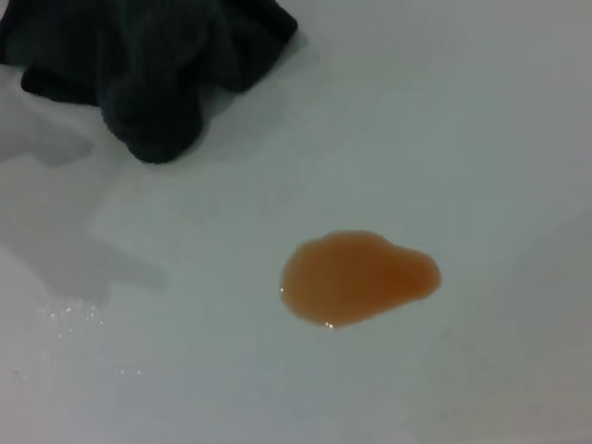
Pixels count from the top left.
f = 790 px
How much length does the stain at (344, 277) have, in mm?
45

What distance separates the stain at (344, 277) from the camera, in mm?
250

